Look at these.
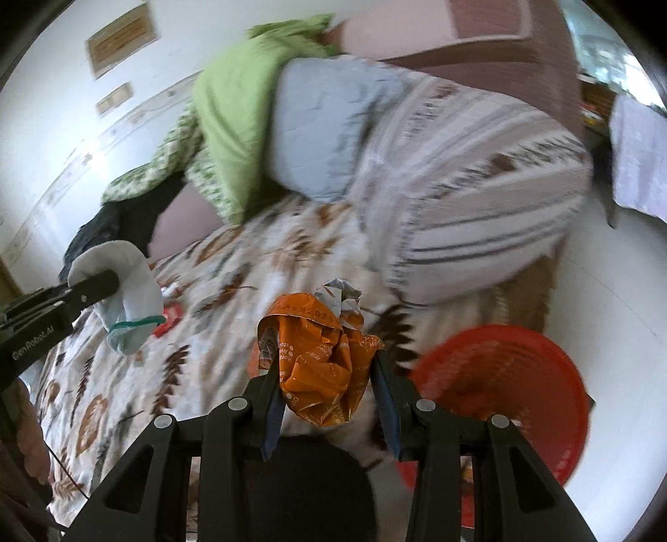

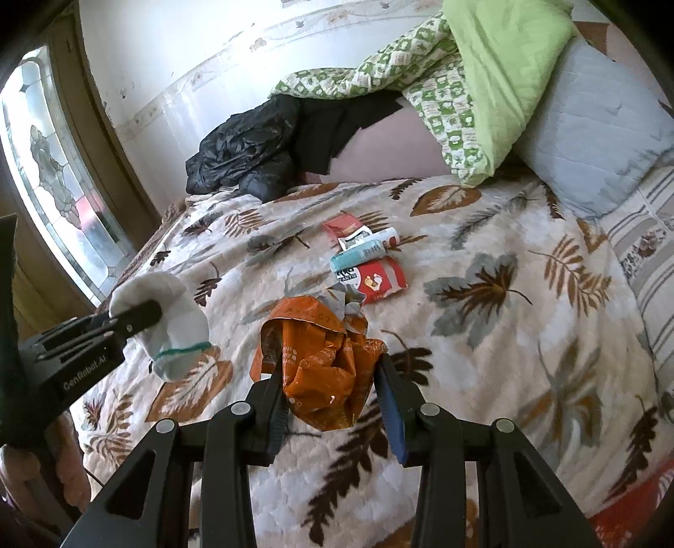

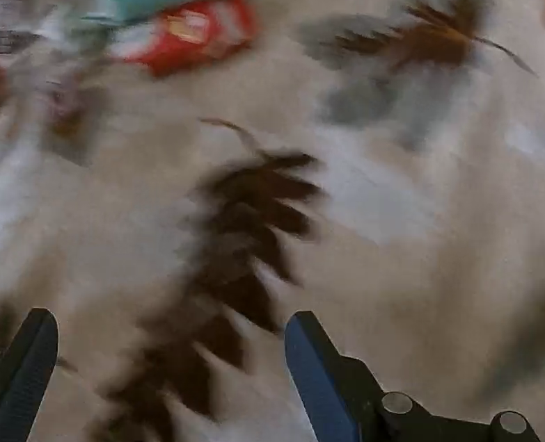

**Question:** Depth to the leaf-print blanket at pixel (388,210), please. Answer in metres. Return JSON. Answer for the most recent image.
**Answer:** {"result_m": 0.173}

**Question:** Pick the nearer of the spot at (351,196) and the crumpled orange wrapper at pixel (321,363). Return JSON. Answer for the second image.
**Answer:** {"result": "crumpled orange wrapper at pixel (321,363)"}

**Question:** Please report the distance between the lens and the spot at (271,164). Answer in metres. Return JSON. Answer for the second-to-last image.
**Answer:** {"result_m": 0.612}

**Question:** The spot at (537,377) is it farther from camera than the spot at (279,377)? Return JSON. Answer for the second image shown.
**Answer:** {"result": true}

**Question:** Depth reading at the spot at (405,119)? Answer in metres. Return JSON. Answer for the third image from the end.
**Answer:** {"result_m": 0.394}

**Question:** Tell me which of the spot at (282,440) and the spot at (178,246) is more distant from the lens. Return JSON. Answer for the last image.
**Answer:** {"result": "spot at (178,246)"}

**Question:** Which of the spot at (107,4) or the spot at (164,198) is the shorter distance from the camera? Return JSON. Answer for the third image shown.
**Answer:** {"result": "spot at (164,198)"}

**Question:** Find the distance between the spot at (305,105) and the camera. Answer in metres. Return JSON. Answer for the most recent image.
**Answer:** {"result_m": 0.213}

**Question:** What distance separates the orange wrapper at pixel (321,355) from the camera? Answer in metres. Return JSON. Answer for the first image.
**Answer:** {"result_m": 0.101}

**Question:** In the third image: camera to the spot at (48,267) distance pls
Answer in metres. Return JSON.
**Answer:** {"result_m": 0.177}

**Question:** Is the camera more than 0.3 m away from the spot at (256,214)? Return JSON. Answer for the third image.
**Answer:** {"result": false}

